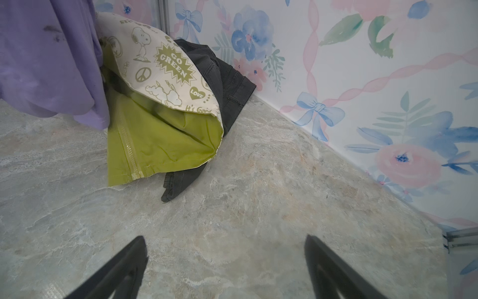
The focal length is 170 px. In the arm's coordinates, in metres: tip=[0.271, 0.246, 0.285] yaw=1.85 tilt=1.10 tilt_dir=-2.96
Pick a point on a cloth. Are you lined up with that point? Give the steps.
Cloth: at (30, 42)
Spot straight below the gripper: (195, 268)
Offset right in the picture: about -0.180 m
Offset up in the picture: about 0.149 m
Picture right, in the arm's axes = (cos(yaw), sin(yaw)) = (cos(1.85), sin(1.85)) = (-0.276, 0.961)
Picture up, in the arm's axes = (-sin(yaw), cos(yaw)) = (-0.961, -0.276)
Move = offset right * picture right + offset up * picture up = -0.180 * (-0.276, 0.961) + 0.149 * (-0.961, -0.276) = (-0.094, -0.214) m
Target = tip + move = (0.271, 0.246) + (-0.094, -0.214) = (0.177, 0.032) m
Length of the move = sqrt((-0.094)^2 + (-0.214)^2) = 0.234 m
Lined up (within 0.02 m)? 0.234 >= 0.02, so no
